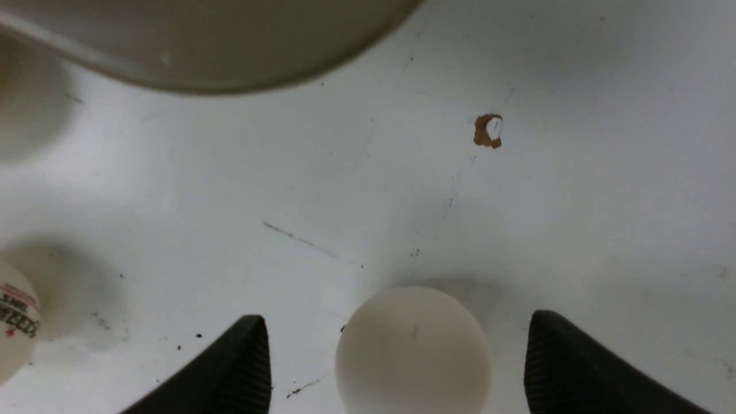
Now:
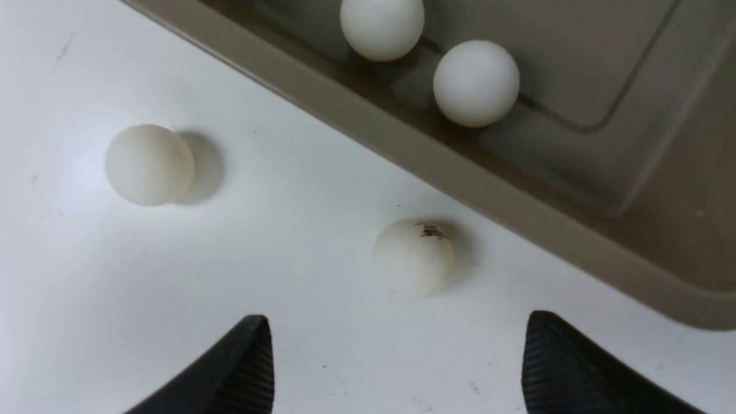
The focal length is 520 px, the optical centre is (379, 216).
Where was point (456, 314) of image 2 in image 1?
[51, 192]
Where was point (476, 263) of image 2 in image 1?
[69, 93]
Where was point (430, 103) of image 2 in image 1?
out of view
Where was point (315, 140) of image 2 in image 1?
out of view
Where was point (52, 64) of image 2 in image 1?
out of view
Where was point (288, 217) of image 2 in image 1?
out of view
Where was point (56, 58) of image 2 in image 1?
out of view
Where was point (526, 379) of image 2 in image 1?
on the gripper
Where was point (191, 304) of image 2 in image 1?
out of view
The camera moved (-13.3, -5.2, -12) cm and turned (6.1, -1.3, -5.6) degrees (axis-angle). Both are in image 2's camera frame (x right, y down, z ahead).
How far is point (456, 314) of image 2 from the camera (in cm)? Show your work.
Match in image 1: (51, 192)
Lens distortion: small
With the camera's turn undone = (51, 192) rotated by (-6.1, 1.3, 5.6) degrees = (69, 216)
Parallax in x = 69 - 456 = -387 px
Pixels from centre = 69 - 379 = -310 px
Depth = (focal length × move right - pixels from centre × move ahead) / parallax = (520 × (-13.3) - (-310) × (-12)) / (-387) = (-6916 - 3720) / (-387) = -10636 / (-387) = 27.5 cm
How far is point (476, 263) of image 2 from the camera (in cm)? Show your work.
Match in image 1: (69, 93)
Lens distortion: small
With the camera's turn undone = (69, 93) rotated by (-6.1, 1.3, 5.6) degrees = (102, 123)
Parallax in x = 102 - 476 = -374 px
Pixels from centre = 102 - 379 = -277 px
Depth = (focal length × move right - pixels from centre × move ahead) / parallax = (520 × (-13.3) - (-277) × (-12)) / (-374) = (-6916 - 3324) / (-374) = -10240 / (-374) = 27.4 cm
